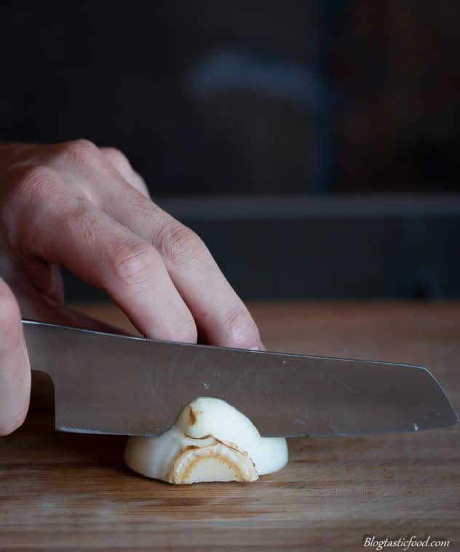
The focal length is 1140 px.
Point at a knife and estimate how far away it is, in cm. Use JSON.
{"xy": [232, 377], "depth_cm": 44.4}
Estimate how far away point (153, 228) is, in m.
0.464
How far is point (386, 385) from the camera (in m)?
0.448
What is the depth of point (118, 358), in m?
0.439
